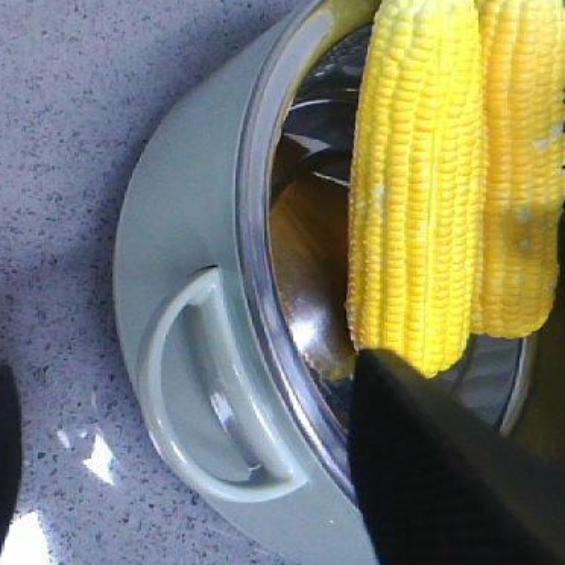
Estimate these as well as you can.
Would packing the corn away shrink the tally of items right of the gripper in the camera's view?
yes

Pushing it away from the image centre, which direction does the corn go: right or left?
right

